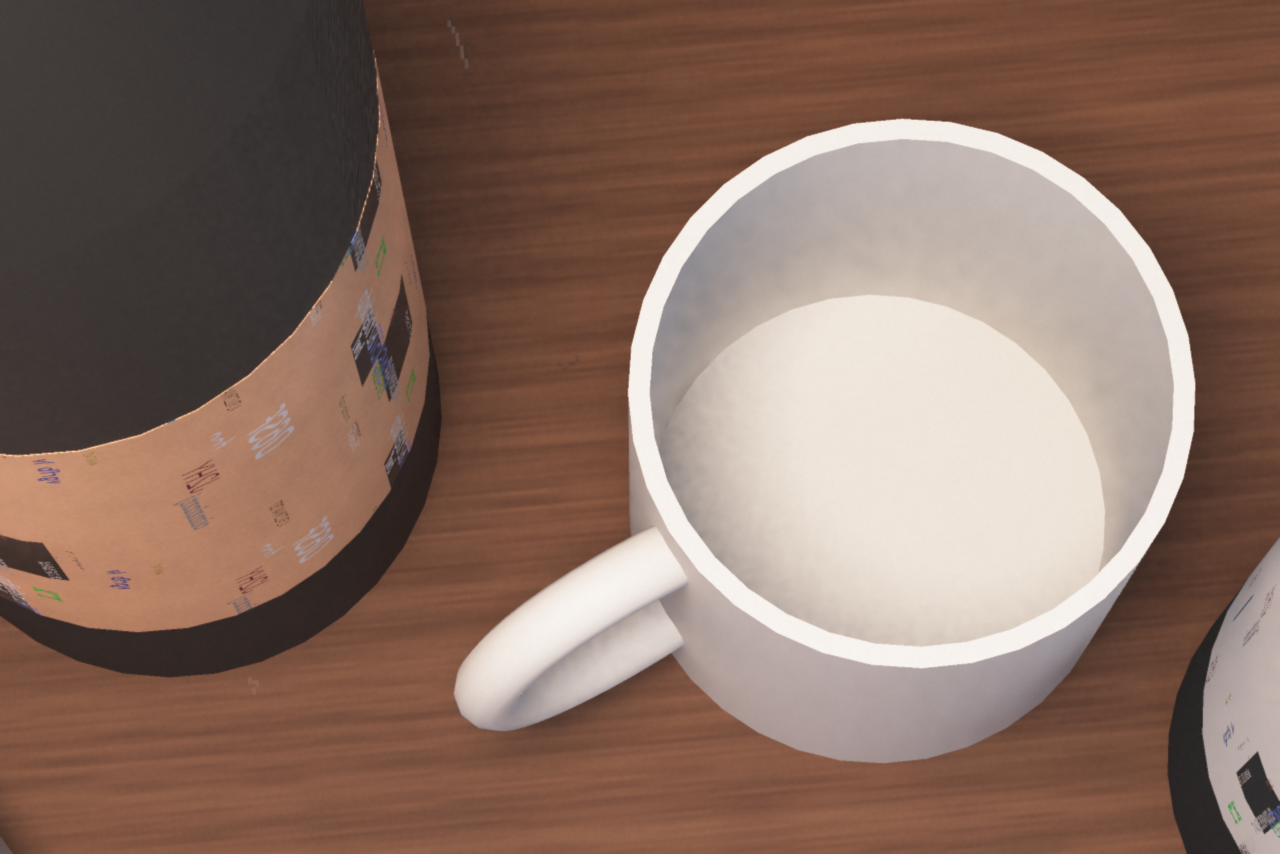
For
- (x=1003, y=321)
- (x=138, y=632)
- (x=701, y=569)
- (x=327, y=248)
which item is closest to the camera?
(x=327, y=248)

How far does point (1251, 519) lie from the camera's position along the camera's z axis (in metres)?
0.62

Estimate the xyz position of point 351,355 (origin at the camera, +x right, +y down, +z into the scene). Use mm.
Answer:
(-39, -10, 504)

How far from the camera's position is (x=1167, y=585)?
620 millimetres

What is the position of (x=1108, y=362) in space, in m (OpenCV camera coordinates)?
(0.073, -0.010, 0.585)

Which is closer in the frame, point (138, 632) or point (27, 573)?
point (27, 573)

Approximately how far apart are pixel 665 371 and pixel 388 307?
0.07 meters

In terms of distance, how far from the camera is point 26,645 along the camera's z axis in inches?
24.30

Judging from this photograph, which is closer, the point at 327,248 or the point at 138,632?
the point at 327,248

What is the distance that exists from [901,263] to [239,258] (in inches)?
7.88

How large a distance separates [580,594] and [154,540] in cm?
6.3

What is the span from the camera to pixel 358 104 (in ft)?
1.47

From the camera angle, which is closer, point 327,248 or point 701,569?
point 327,248

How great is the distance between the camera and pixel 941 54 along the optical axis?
0.64 m

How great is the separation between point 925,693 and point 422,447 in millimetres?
98

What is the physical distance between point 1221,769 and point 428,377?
0.14 m

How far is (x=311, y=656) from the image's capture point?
617mm

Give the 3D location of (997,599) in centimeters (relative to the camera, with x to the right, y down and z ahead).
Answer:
(5.8, 2.8, 61.5)

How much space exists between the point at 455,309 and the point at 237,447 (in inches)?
5.60

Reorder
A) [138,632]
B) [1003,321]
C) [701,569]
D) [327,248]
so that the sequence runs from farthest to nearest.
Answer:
[1003,321], [138,632], [701,569], [327,248]

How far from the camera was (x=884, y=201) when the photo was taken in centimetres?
57.7

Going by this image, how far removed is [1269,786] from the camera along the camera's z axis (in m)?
0.53

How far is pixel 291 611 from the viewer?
592 millimetres
